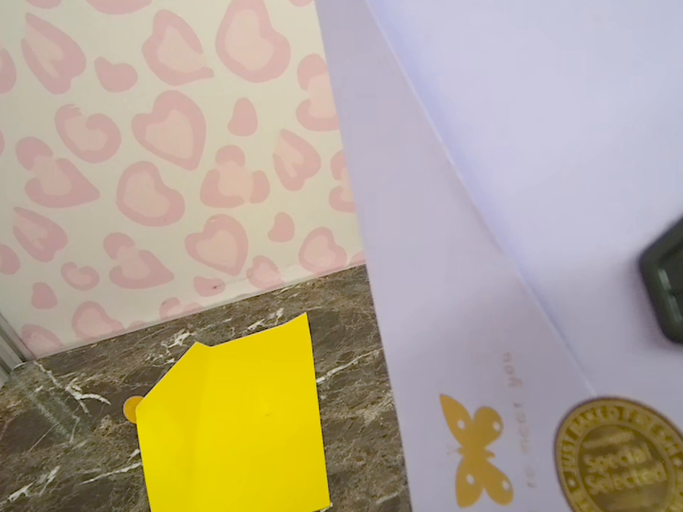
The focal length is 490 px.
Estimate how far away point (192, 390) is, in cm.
46.0
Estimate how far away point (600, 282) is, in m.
0.084
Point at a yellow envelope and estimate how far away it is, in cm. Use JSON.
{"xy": [228, 426], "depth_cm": 42.8}
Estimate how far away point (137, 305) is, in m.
0.601
